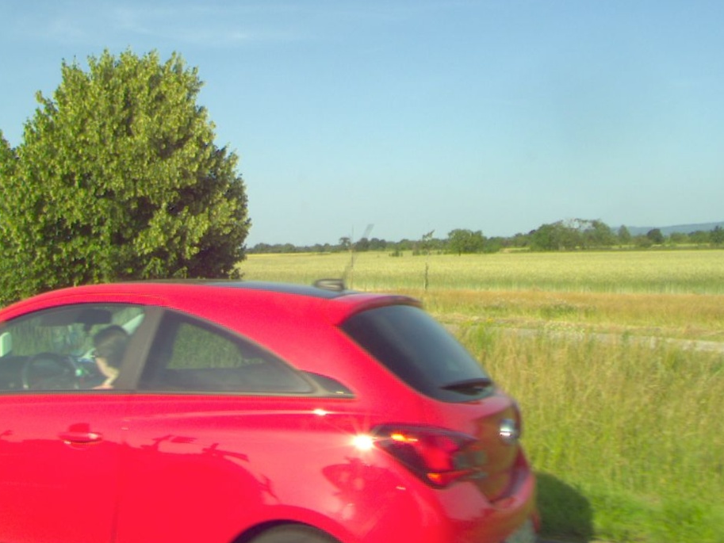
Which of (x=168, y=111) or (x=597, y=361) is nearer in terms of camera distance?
(x=597, y=361)

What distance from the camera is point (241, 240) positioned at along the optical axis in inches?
822

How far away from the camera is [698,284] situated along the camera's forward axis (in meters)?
44.0

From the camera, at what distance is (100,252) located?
1819cm

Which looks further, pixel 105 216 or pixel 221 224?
pixel 221 224

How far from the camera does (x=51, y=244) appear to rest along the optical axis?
59.7 ft

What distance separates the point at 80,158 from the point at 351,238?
665 inches

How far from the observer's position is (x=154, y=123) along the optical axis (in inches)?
726

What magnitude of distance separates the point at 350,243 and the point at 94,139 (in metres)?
17.2

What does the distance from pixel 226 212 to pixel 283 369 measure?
653 inches

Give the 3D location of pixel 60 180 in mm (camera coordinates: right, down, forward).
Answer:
(-7226, -2104, 17834)

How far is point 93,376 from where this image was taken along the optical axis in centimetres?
430

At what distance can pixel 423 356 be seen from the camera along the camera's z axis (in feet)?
9.81

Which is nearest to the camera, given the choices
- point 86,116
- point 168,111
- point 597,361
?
point 597,361

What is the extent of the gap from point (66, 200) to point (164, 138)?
9.35 feet

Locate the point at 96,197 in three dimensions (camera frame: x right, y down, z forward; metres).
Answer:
(-6.88, -1.85, 19.38)

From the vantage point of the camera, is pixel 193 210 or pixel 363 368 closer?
pixel 363 368

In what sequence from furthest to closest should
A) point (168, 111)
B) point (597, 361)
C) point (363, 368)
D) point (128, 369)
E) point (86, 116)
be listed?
1. point (168, 111)
2. point (86, 116)
3. point (597, 361)
4. point (128, 369)
5. point (363, 368)

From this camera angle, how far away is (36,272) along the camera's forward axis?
58.6 feet

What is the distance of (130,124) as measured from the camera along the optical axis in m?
19.0

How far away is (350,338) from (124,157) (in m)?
16.3

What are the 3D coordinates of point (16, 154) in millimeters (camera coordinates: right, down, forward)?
(-8807, -2871, 18776)

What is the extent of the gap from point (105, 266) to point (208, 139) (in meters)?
4.10
